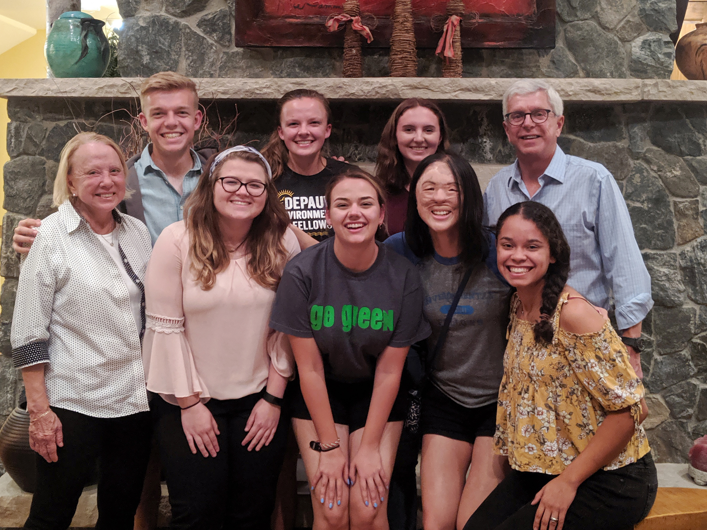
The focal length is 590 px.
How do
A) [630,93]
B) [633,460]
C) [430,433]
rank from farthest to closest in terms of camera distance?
[630,93] → [430,433] → [633,460]

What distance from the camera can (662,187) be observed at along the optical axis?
290cm

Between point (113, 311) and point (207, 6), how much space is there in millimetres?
1847

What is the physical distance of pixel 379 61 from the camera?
9.67 feet

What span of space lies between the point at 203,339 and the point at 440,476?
0.82m

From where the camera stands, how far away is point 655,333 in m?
2.93

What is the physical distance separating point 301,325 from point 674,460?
233 cm

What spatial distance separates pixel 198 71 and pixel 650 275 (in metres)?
2.47

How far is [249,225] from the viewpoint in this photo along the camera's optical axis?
1827 mm

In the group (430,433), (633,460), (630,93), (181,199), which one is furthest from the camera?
(630,93)

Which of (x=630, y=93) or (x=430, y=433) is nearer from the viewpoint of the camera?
(x=430, y=433)

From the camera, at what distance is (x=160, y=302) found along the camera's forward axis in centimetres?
172

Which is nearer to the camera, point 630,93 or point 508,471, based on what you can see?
point 508,471

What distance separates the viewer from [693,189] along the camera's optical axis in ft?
9.51

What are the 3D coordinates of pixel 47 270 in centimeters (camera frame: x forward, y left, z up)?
(170, 88, -2)

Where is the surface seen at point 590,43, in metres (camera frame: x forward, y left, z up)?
(2.94, -1.19, 1.11)

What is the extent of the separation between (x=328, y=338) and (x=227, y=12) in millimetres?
1985

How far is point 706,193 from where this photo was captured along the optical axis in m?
2.90

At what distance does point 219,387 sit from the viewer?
69.4 inches

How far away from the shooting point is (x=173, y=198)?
2.15 meters

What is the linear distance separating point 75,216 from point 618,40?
2.64 meters

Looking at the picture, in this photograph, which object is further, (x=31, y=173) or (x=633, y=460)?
(x=31, y=173)

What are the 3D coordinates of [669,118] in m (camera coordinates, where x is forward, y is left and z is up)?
(2.88, -1.56, 0.72)
